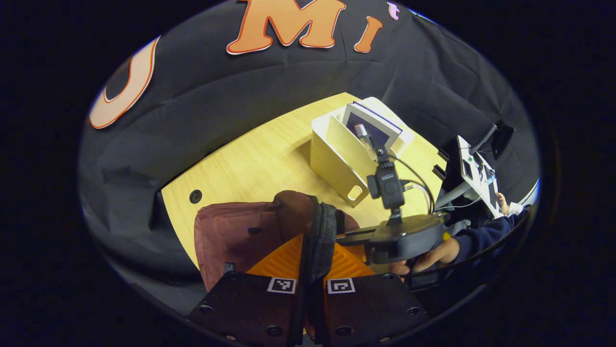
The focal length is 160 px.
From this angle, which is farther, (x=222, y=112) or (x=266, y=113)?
(x=266, y=113)

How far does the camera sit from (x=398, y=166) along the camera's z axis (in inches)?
21.85

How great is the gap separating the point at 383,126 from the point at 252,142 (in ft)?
1.550

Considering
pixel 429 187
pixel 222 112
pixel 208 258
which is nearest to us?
pixel 208 258

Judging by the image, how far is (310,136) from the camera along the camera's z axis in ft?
2.004

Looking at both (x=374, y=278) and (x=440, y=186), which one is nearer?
(x=374, y=278)

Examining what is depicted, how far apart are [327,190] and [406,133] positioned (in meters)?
0.358

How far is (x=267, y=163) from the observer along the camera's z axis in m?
0.526

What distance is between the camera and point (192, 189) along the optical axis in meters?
0.444

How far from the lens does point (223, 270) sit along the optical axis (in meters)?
0.257

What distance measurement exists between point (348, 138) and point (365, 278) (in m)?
0.393

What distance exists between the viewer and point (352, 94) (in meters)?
0.814

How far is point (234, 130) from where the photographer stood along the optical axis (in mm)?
499

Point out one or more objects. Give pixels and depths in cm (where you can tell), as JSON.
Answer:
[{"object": "stand", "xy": [474, 168]}, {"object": "pale wooden table", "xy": [250, 159], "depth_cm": 53.0}, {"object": "maroon schoolbag", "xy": [226, 236], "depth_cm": 31.0}, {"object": "cream bookshelf box", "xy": [337, 159], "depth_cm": 36.6}]

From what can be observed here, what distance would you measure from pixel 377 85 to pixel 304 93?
20.36 inches

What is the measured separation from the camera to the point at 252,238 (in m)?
0.325

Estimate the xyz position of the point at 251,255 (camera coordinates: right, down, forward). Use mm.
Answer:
(-131, 212, 303)

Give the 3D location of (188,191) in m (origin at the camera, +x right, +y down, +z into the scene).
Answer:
(-0.430, 0.064, 0.436)
